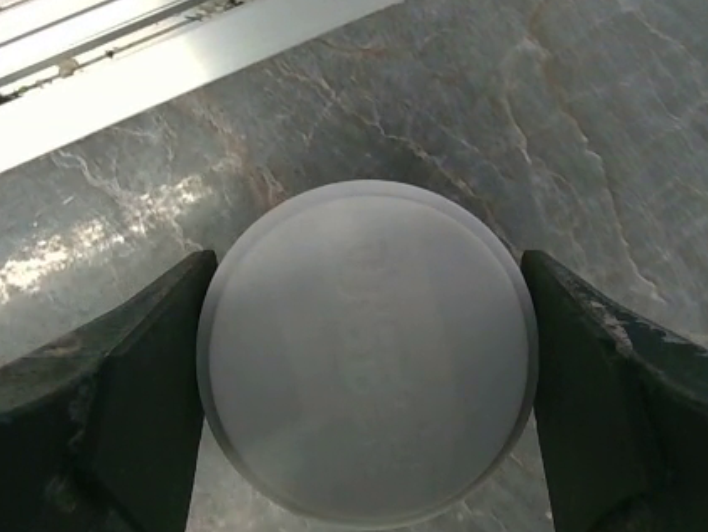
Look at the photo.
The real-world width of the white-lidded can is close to 6.3 centimetres.
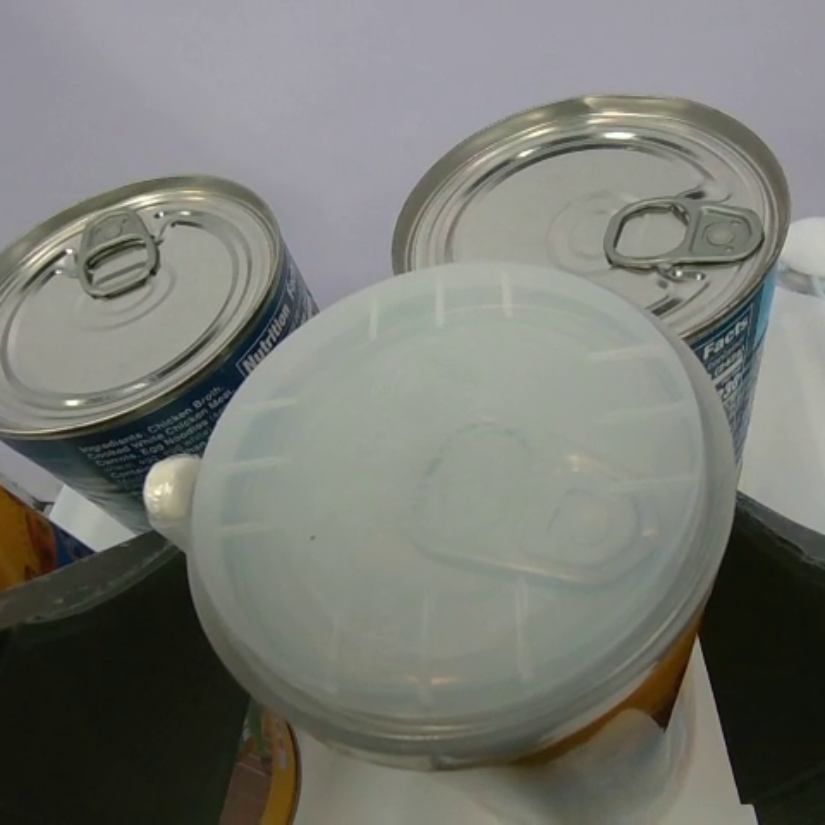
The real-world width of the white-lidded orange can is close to 6.2 centimetres.
